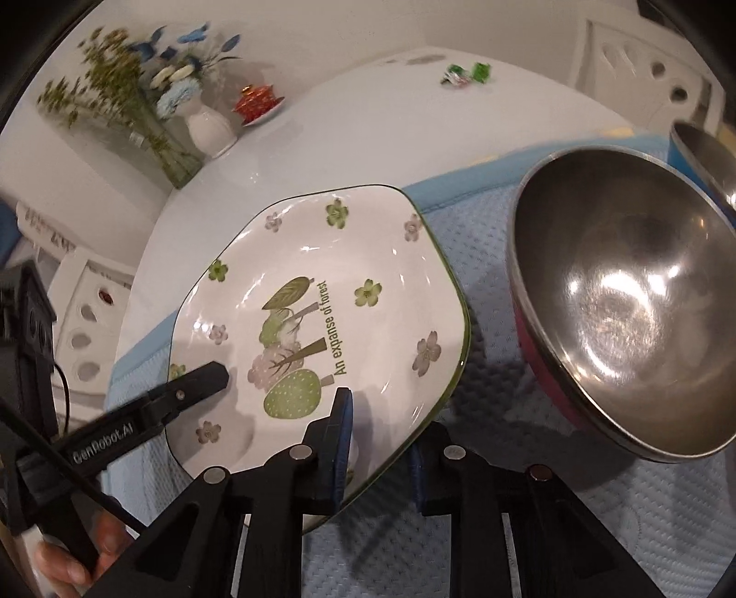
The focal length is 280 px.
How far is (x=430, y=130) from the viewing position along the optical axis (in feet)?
0.663

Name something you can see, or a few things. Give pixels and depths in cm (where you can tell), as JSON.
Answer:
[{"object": "blue mat", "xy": [414, 556], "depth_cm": 7.9}, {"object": "white vase", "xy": [212, 129], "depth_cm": 41.7}, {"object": "blue-sided bowl", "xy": [699, 152]}, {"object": "white plate", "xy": [368, 257], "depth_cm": 13.2}, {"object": "white table", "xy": [368, 123], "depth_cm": 25.2}, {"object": "saucer", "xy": [265, 115], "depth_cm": 44.4}]

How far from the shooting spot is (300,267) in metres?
0.148

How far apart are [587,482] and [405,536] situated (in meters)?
0.071

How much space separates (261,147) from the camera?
359mm

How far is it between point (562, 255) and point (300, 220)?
13.0cm

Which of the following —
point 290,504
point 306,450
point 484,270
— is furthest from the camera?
point 484,270

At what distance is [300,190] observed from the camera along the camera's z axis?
0.226 metres

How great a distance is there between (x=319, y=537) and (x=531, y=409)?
100 millimetres

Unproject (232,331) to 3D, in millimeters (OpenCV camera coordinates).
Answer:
(-78, 5, 148)

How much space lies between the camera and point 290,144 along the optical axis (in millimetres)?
308

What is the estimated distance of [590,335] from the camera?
8.7 cm

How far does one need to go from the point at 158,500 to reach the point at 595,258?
29.8 cm

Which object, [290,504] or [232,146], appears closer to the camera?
[290,504]

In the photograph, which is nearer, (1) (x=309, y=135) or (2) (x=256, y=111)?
(1) (x=309, y=135)

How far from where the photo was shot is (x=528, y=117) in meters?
0.169

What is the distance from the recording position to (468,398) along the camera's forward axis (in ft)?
0.327

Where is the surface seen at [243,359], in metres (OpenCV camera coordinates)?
(-0.070, 0.020, 0.144)
